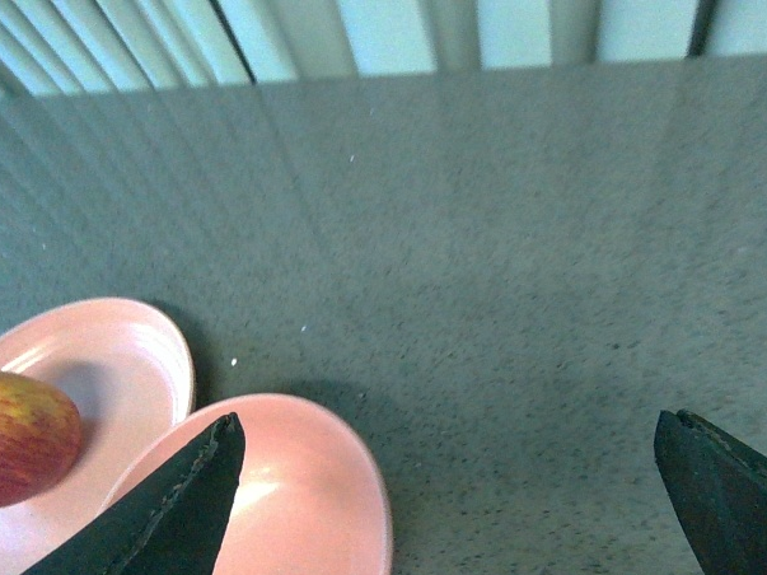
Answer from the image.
Operator: Is 60cm more than the distance from the fingertips to the apple?
[1] Yes [2] No
Robot: [1] Yes
Operator: Relative to the hand, does the plate at [308, 534] fall on the left or right?
[1] right [2] left
Robot: [2] left
Operator: How far in front of the tool tip does the plate at [308, 534] sit along the gripper's axis, ignoring sideways offset?
[1] 5.5cm [2] 3.4cm [3] 8.9cm [4] 14.3cm
Robot: [3] 8.9cm
